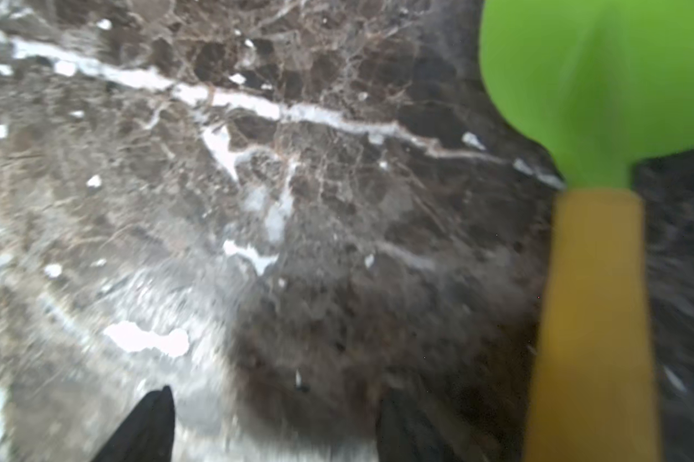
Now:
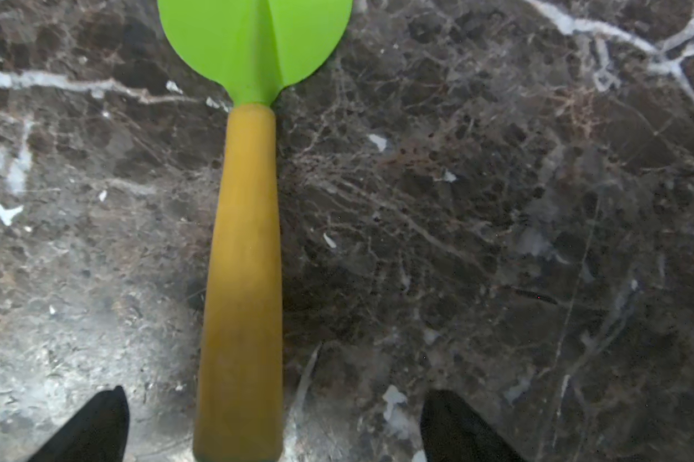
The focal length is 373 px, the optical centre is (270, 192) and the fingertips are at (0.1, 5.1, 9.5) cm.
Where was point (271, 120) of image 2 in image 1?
[641, 215]
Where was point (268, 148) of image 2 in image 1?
[638, 255]
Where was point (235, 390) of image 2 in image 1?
out of view
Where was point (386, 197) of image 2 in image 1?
out of view
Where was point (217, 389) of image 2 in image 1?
out of view
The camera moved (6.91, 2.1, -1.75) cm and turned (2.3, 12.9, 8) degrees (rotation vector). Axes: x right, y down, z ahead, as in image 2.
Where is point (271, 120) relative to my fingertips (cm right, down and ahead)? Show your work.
Match in image 1: (641, 215)
Lens distortion: small
Without the rotation = (641, 215) rotated by (-2.3, -12.9, -8) degrees = (503, 187)
Shift in x = 503 - 271 = 232 px
Pixels from centre = 503 - 270 = 233 px
Depth = (focal length · move right - pixels from centre · move ahead) / shift = (373 · 6.91 - 233 · (-1.75)) / 232 = (2577.43 - (-407.75)) / 232 = 2985.18 / 232 = 12.9 cm
Right of the camera ≈ 0.1 cm
Down from the camera ≈ -2.3 cm
Offset = (right, down, depth) - fingertips = (0.1, -2.3, 12.9) - (0.1, 5.1, 9.5) = (0.0, -7.4, 3.4) cm
Would closing now pinch that exact spot? no
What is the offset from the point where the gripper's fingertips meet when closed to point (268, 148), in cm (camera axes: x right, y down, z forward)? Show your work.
Match in image 1: (638, 255)
Lens distortion: small
Without the rotation = (638, 255) rotated by (-2.3, -12.9, -8) degrees = (507, 220)
Shift in x = 507 - 268 = 239 px
Pixels from centre = 507 - 270 = 237 px
Depth = (focal length · move right - pixels from centre · move ahead) / shift = (373 · 6.91 - 237 · (-1.75)) / 239 = (2577.43 - (-414.75)) / 239 = 2992.18 / 239 = 12.5 cm
Right of the camera = (x - centre x) · depth / focal length = (268 - 270) · 12.5 / 373 = -0.1 cm
Down from the camera = (y - centre y) · depth / focal length = (148 - 192) · 12.5 / 373 = -1.5 cm
Offset = (right, down, depth) - fingertips = (-0.1, -1.5, 12.5) - (0.1, 5.1, 9.5) = (-0.2, -6.6, 3.0) cm
Would closing now pinch that exact spot? no
